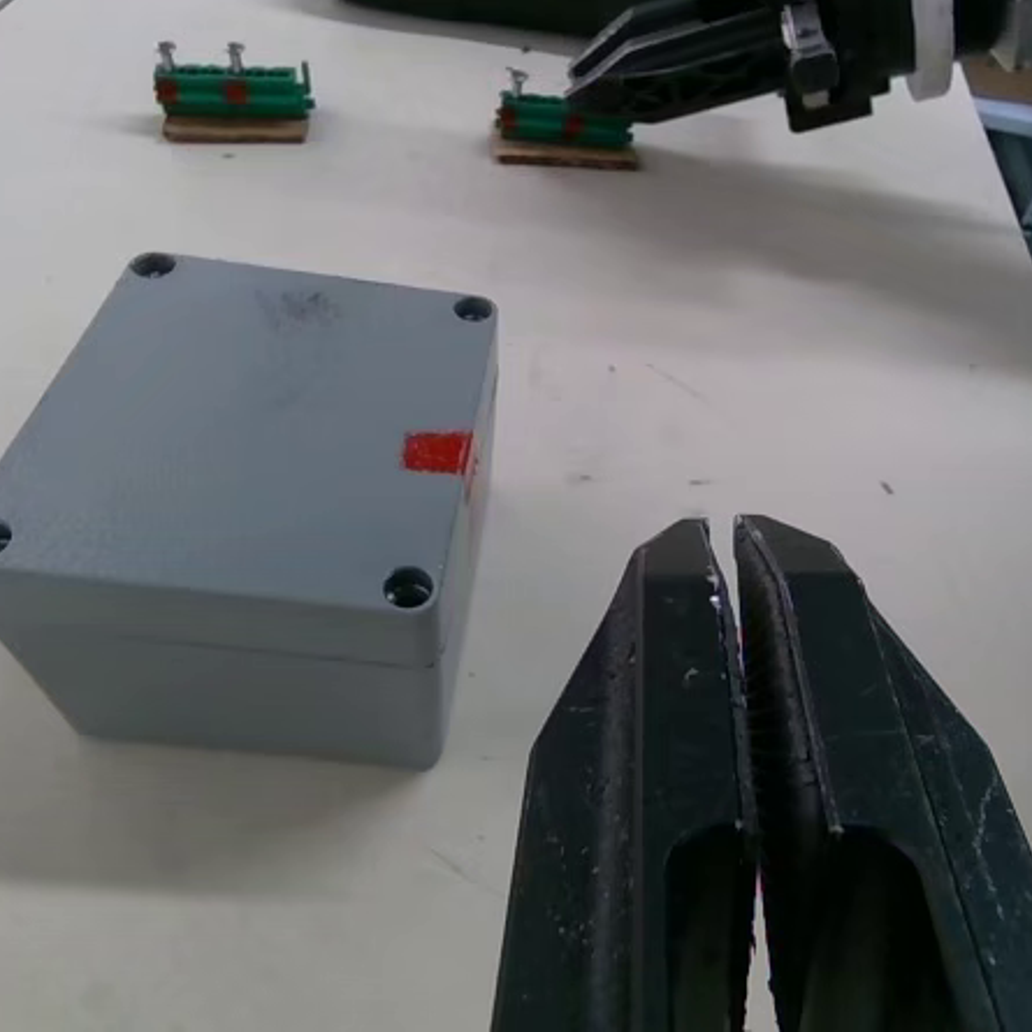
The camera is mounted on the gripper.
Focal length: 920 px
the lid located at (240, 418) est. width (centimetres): 7
